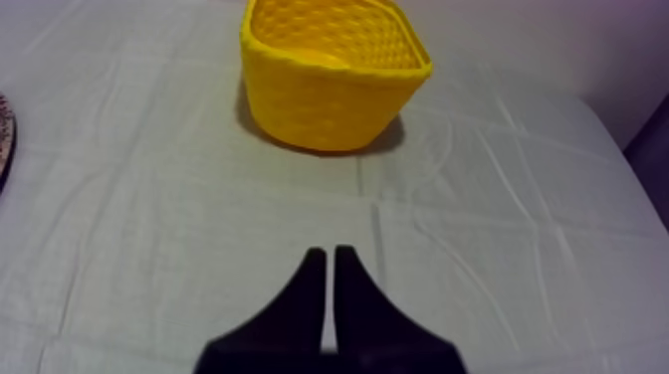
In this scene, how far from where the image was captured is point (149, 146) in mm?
322

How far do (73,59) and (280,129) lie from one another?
297mm

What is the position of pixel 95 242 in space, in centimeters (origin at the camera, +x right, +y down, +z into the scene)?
(-19.0, 4.1, 24.8)

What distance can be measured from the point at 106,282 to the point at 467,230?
1.036 feet

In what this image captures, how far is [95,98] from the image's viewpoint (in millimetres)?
341

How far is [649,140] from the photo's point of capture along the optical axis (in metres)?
0.752

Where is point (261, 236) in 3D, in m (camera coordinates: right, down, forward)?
(-0.066, 0.038, 0.296)

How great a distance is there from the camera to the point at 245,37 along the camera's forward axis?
28.7cm

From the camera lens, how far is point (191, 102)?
0.373m

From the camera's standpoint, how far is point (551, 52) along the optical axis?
25.12 inches

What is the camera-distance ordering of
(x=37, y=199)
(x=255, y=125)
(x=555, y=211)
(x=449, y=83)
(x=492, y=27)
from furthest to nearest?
(x=492, y=27), (x=449, y=83), (x=555, y=211), (x=255, y=125), (x=37, y=199)

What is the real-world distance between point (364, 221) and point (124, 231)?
0.199 meters

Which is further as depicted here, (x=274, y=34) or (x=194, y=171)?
(x=274, y=34)

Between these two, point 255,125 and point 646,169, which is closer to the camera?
point 255,125

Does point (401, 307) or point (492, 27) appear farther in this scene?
point (492, 27)

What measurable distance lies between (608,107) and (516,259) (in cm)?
63.3

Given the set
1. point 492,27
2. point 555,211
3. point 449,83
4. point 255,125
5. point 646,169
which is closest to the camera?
point 255,125

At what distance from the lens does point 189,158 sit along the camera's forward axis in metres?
0.325

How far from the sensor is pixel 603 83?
68.4cm

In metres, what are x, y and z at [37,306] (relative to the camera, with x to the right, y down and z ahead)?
(-0.218, 0.084, 0.200)

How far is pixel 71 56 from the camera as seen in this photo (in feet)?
1.230

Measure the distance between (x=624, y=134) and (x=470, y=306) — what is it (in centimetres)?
80.7

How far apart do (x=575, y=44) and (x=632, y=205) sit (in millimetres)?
338
